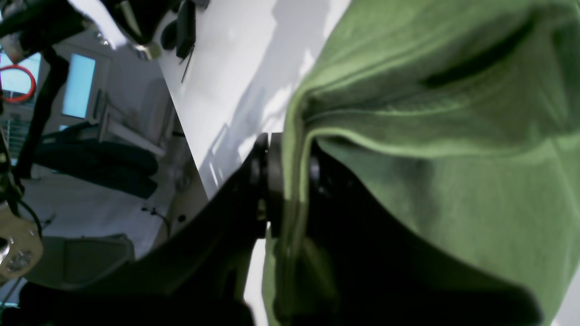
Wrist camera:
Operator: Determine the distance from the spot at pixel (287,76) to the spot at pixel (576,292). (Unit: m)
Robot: 0.311 metres
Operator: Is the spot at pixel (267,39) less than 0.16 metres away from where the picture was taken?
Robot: No
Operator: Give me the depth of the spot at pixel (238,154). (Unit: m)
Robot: 0.379 metres
